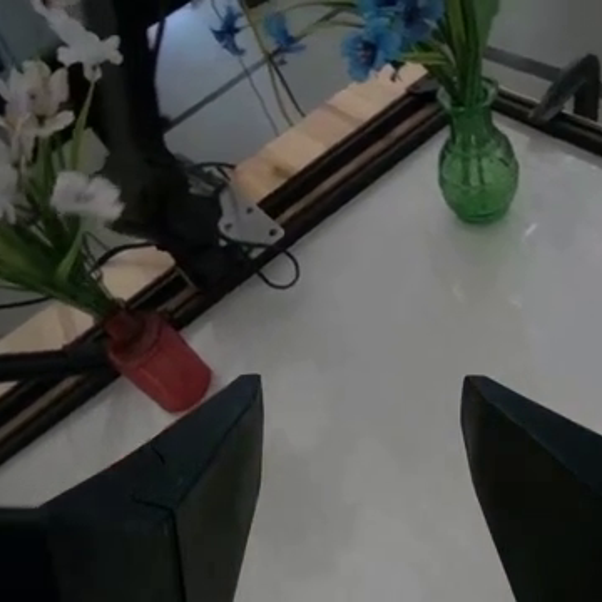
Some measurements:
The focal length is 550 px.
[INFO] L/R of the small red vase at pixel (x=159, y=362) w.r.t. gripper: left
[INFO] remaining stroke from fingertips to the small red vase at pixel (x=159, y=362) (inches): 12.6
